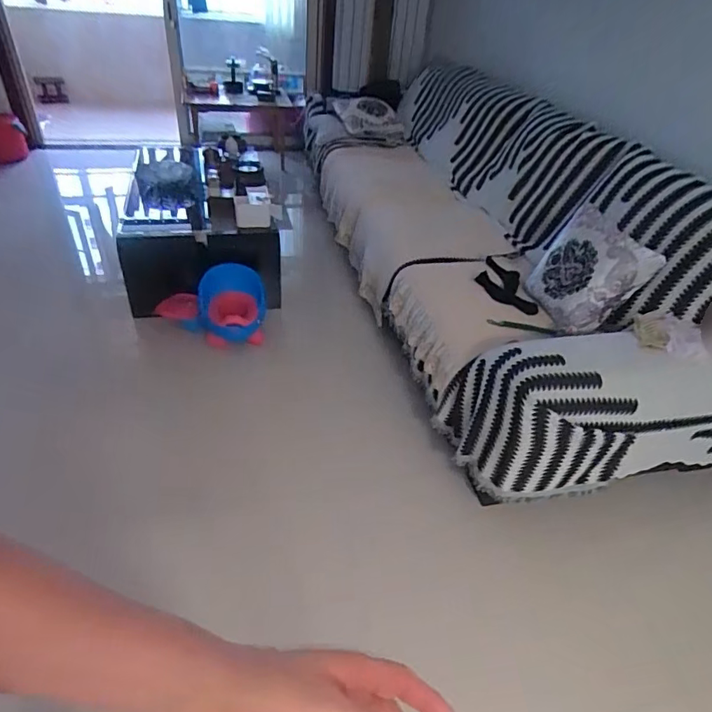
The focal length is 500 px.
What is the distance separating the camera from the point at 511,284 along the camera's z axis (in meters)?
1.855

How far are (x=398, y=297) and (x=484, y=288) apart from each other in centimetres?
33.3

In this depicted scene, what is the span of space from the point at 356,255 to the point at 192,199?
0.843 meters

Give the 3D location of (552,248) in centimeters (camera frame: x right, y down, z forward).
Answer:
(70.3, -38.4, 178.4)

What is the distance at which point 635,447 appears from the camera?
1430mm

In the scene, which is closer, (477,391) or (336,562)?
(477,391)

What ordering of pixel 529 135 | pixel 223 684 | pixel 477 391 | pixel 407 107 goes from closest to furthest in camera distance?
pixel 223 684 → pixel 477 391 → pixel 529 135 → pixel 407 107

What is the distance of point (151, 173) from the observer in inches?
94.17

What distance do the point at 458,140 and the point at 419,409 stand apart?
140.4 cm

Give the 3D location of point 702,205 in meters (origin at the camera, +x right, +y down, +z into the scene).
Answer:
(1.077, -0.468, 1.549)

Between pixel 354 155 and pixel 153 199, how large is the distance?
1.093 meters

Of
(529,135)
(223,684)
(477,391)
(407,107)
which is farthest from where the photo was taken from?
(407,107)

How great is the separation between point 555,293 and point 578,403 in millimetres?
529

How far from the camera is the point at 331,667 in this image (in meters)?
0.338

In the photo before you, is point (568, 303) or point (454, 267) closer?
point (568, 303)

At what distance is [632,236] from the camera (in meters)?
1.626

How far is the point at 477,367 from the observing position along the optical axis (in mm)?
1513

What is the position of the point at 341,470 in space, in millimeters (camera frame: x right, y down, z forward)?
(-71, 546, 2380)

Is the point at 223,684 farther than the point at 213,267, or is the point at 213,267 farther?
the point at 213,267

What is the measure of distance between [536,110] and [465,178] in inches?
16.53

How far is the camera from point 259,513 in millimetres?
2356

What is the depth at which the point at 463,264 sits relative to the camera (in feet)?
6.268

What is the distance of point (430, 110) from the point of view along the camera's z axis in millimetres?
2636
